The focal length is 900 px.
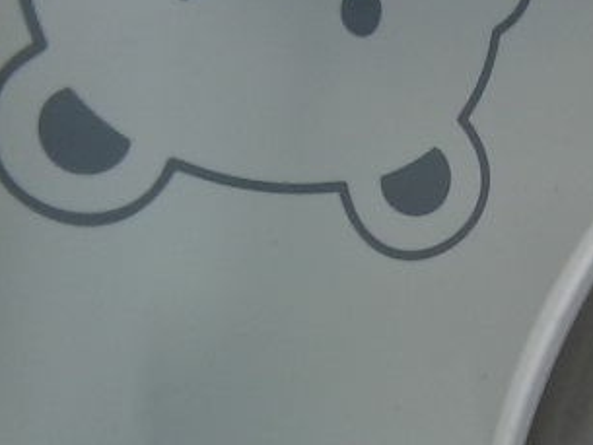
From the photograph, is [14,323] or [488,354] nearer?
[14,323]

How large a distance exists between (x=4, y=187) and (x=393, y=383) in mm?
91

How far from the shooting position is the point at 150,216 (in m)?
0.19

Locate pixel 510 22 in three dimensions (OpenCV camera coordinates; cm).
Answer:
(4.9, -4.6, 20.6)

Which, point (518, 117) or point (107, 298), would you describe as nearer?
point (107, 298)

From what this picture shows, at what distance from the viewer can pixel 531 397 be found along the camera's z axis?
0.502 feet

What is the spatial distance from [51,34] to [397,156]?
0.07 meters

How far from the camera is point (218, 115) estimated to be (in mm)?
190

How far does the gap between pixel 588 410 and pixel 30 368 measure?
10.8 centimetres

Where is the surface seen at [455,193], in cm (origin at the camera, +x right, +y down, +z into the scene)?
(3.6, -0.7, 20.4)

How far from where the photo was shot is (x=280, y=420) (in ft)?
0.64

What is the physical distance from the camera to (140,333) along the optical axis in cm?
18.7

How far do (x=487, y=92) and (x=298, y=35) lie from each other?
0.05 metres

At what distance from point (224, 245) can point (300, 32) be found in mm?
48

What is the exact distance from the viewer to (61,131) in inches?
7.15

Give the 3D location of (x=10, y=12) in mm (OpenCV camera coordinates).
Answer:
(-53, -39, 179)

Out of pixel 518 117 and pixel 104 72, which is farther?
pixel 518 117

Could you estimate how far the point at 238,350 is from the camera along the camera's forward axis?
19.2 centimetres

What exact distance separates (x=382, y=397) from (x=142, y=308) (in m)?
0.06

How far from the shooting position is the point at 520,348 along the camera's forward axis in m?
0.21

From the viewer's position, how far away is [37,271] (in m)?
0.18
